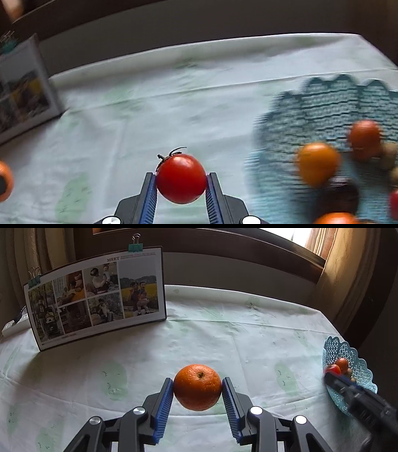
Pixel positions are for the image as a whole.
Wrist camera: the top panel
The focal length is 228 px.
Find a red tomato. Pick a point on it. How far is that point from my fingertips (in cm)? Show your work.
Where the fingertips would meet: at (181, 187), depth ≈ 12.9 cm
Red tomato: at (181, 178), depth ≈ 11.3 cm
Forward = object depth - fingertip depth = 11.3 - 12.9 = -1.6 cm
Right of the fingertips ≈ 0.0 cm
Down from the fingertips ≈ -0.9 cm
Distance = sqrt(forward^2 + right^2 + down^2) = sqrt((-1.6)^2 + 0.0^2 + (-0.9)^2) = 1.8 cm
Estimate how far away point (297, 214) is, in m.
0.15
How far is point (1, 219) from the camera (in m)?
0.21
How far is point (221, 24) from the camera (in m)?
0.62
